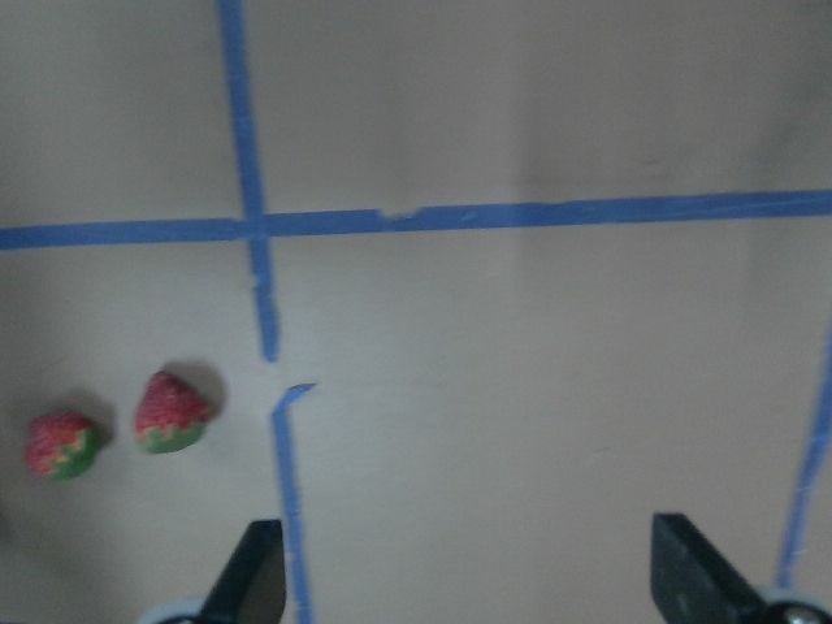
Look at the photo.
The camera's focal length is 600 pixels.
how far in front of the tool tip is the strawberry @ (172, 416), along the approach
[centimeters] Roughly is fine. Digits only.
10

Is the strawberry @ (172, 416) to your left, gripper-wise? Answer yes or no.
yes

